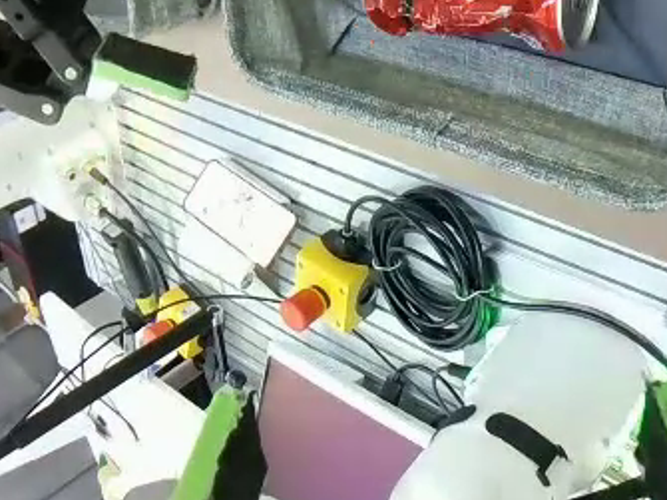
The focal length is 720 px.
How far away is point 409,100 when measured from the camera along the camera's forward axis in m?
0.385

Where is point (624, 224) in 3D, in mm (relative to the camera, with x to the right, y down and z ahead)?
(166, -14, 390)

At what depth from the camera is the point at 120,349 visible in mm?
1149

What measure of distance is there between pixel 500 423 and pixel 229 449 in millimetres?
408

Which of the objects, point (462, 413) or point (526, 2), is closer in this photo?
point (526, 2)

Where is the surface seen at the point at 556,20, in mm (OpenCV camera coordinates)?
(104, -108, 315)

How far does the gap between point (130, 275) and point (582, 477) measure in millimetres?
780

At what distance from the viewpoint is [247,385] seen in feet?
3.280

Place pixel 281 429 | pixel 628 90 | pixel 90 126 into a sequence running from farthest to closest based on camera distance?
1. pixel 90 126
2. pixel 281 429
3. pixel 628 90

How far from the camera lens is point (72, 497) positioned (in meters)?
3.317

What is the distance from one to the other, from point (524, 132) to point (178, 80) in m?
0.175

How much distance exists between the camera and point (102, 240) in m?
1.102

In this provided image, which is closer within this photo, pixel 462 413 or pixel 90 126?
pixel 462 413

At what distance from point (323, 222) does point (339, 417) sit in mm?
232

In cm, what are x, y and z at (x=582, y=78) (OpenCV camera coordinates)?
(13.1, -9.1, 35.8)

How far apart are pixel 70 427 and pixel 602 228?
109.1 centimetres

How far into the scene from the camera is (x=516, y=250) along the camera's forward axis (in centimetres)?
62.1

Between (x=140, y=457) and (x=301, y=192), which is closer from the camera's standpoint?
(x=301, y=192)

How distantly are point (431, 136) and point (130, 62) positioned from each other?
0.156m

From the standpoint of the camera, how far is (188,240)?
0.913m

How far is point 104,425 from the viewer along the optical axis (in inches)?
50.88

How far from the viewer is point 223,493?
0.121 m

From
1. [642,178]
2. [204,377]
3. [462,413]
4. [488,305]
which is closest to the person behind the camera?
[642,178]
